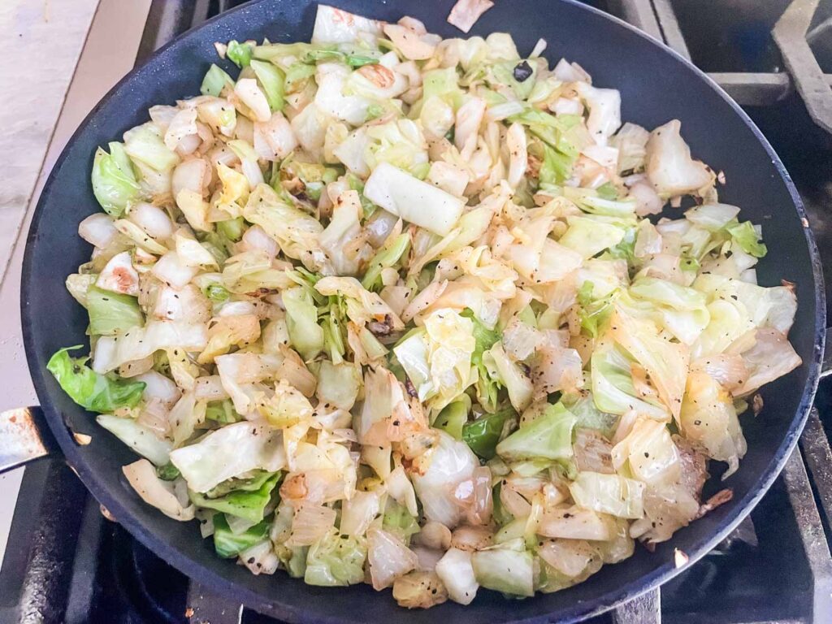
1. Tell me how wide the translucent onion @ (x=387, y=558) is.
0.019 metres.
